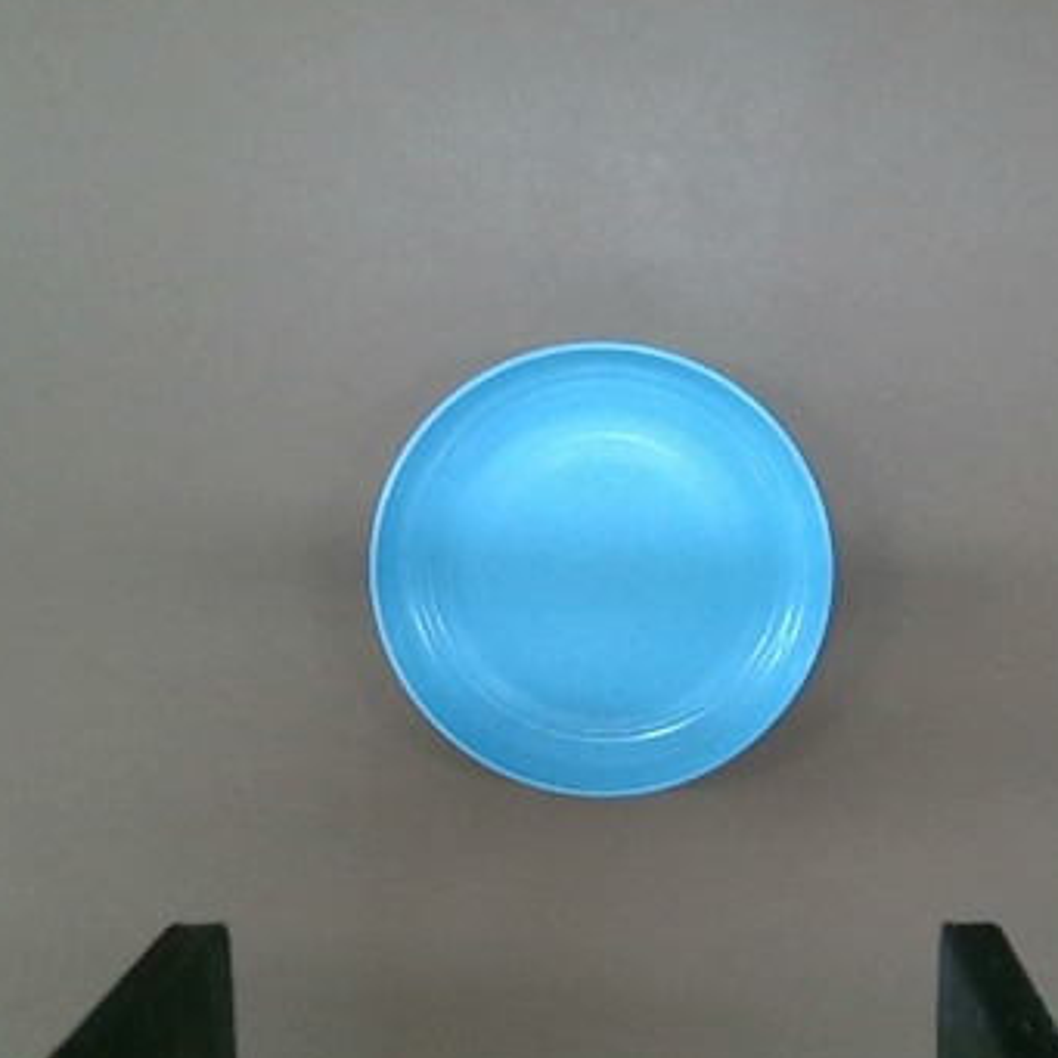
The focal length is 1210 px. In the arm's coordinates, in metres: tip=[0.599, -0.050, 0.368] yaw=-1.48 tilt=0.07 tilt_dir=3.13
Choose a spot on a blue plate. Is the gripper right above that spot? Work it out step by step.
Blue plate: at (603, 550)
Spot straight below the gripper: (647, 503)
Error right in the picture: about -0.020 m
Error up in the picture: about -0.020 m
Picture right, in the arm's axes = (cos(yaw), sin(yaw)) = (cos(-1.48), sin(-1.48)) = (0.091, -0.996)
Picture up, in the arm's axes = (-sin(yaw), cos(yaw)) = (0.996, 0.091)
Move = error right * picture right + error up * picture up = -0.020 * (0.091, -0.996) + (-0.020) * (0.996, 0.091) = (-0.022, 0.018) m
Target = tip + move = (0.599, -0.050) + (-0.022, 0.018) = (0.577, -0.032) m
Length of the move = sqrt((-0.022)^2 + 0.018^2) = 0.028 m
Lined up (within 0.02 m)? 0.028 >= 0.02, so no
